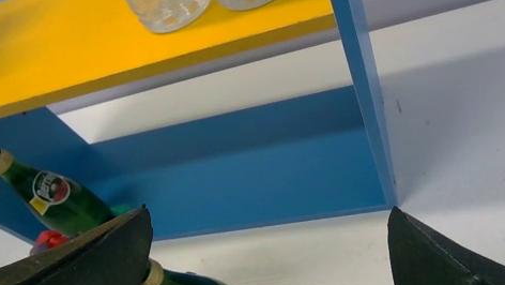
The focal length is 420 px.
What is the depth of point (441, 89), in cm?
55.2
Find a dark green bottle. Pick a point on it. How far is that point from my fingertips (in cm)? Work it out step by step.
Where the fingertips would meet: pixel (267, 220), depth ≈ 14.9 cm
Dark green bottle: pixel (61, 203), depth ≈ 50.6 cm
Forward = object depth − fingertip depth = 50.6 − 14.9 = 35.7 cm
Right of the fingertips ≈ -26.3 cm
Down from the fingertips ≈ 2.4 cm
Total distance = √(forward² + right² + down²) = √(35.7² + (-26.3)² + 2.4²) = 44.4 cm
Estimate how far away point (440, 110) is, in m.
0.533
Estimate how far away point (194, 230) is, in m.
0.544
